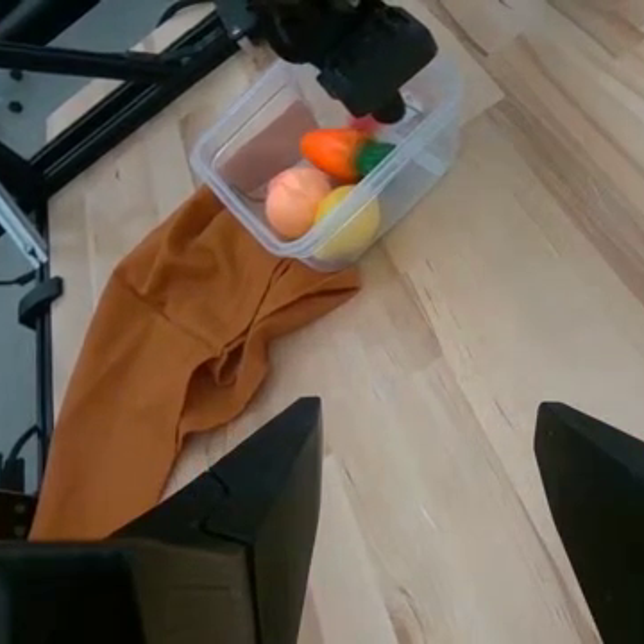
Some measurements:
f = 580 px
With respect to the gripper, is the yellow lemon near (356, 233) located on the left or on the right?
left

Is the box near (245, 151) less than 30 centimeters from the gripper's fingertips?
no

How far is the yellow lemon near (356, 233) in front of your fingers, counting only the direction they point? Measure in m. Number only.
0.296

